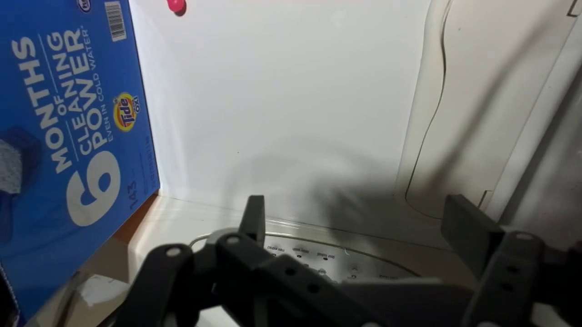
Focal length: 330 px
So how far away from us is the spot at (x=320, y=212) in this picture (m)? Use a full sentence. The distance from the camera to the spot at (x=320, y=212) is 0.489 metres.
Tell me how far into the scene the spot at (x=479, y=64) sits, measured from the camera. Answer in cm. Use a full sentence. Seen from the camera, the spot at (x=479, y=64) lies at a depth of 34.5 centimetres.
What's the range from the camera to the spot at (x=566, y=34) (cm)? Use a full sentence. In this image, the depth of the spot at (x=566, y=34) is roughly 32.1 centimetres.
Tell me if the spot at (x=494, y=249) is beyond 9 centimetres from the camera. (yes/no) Yes.
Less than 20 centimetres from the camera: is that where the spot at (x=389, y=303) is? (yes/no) Yes.
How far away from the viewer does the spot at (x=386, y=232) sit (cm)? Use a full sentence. The spot at (x=386, y=232) lies at roughly 48.5 centimetres from the camera.
